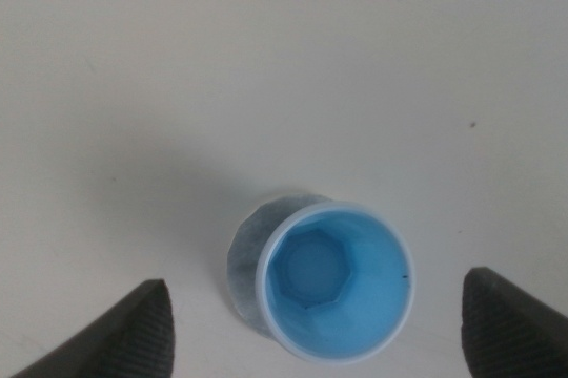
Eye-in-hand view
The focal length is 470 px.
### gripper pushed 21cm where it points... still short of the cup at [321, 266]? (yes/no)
no

